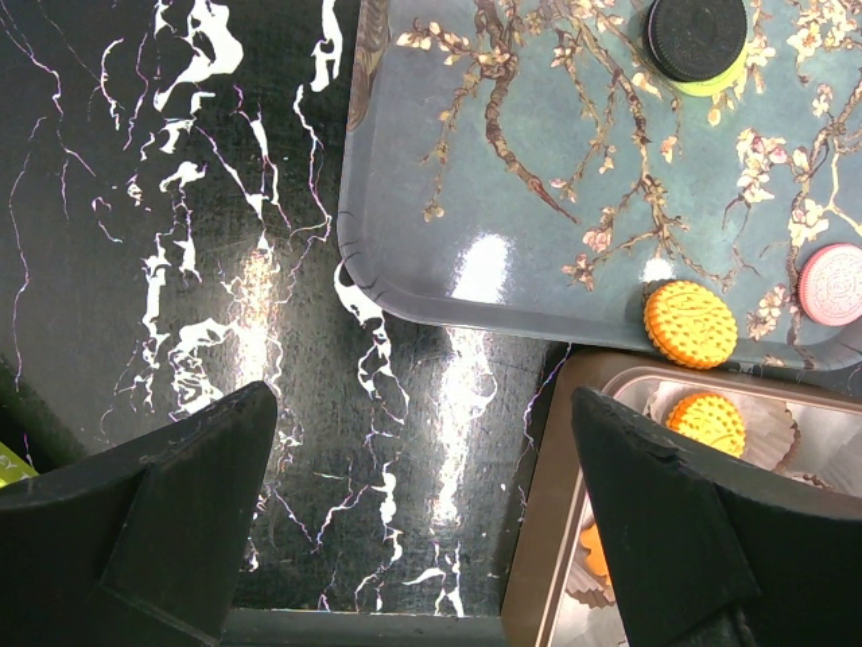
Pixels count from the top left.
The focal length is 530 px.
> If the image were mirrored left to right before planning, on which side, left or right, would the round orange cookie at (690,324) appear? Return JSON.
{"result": "left"}
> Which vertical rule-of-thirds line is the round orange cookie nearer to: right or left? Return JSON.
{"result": "right"}
